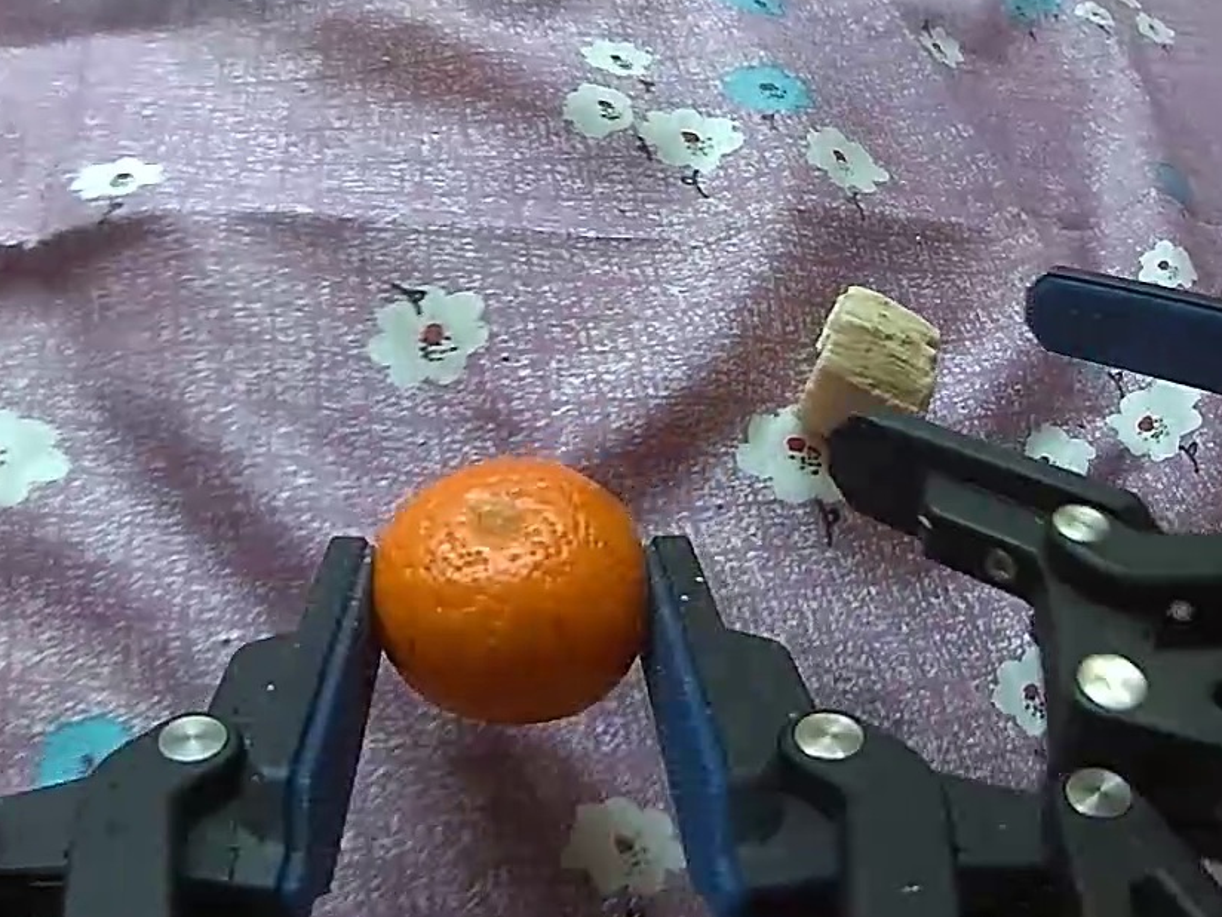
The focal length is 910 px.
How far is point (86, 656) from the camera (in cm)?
14.0
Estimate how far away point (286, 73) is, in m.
0.227
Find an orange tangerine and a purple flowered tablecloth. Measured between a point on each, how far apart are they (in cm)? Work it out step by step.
Orange tangerine: pixel (509, 588), depth ≈ 10.7 cm
Purple flowered tablecloth: pixel (215, 98), depth ≈ 22.0 cm
Gap in the image plane ≈ 11.7 cm
Depth gap = 22.0 - 10.7 = 11.3 cm
Distance = √(gap in the image plane² + depth gap²) = √(11.7² + 11.3²) = 16.3 cm
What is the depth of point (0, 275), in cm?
18.1
